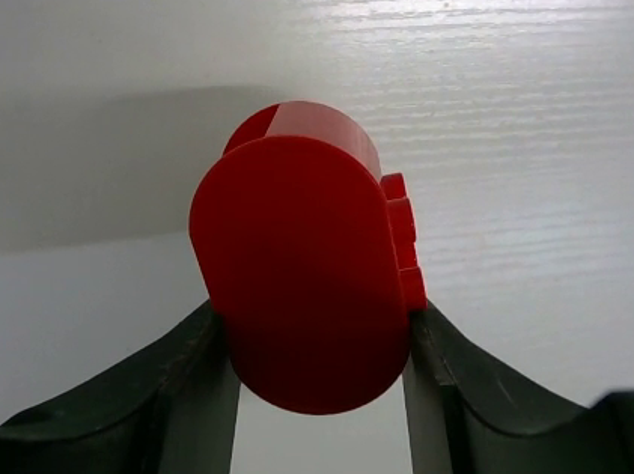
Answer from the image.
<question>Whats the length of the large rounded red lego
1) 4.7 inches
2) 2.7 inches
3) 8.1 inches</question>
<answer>2</answer>
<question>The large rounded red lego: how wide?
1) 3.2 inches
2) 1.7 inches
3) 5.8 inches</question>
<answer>2</answer>
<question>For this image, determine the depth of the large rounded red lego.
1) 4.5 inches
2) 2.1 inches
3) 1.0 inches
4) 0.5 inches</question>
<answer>1</answer>
